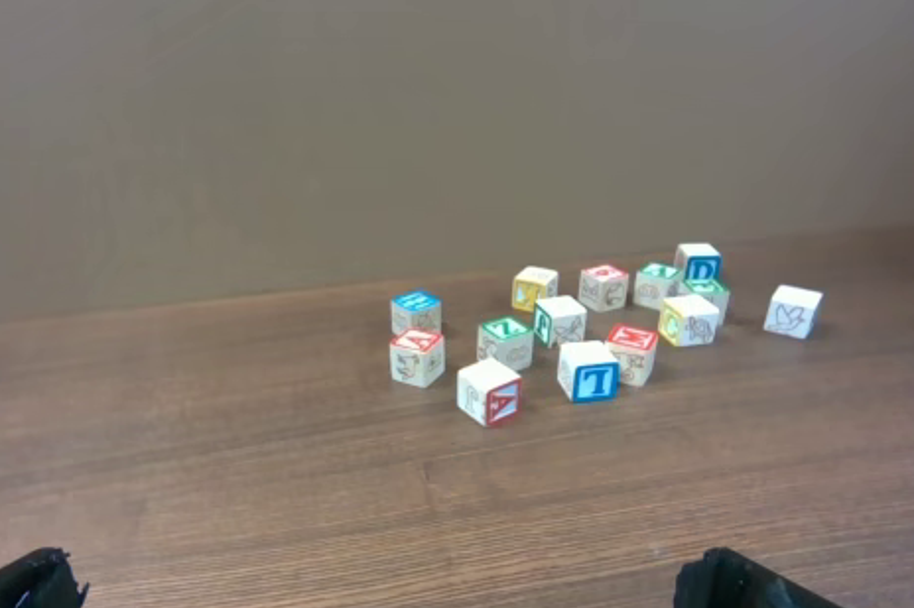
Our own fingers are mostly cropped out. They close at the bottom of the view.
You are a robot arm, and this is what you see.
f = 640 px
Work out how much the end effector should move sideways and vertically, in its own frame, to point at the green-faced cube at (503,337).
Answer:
81 mm right, then 118 mm down
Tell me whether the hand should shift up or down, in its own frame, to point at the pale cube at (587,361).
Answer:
down
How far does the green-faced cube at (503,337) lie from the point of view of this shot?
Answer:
458 mm
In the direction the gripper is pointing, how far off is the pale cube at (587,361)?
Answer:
308 mm
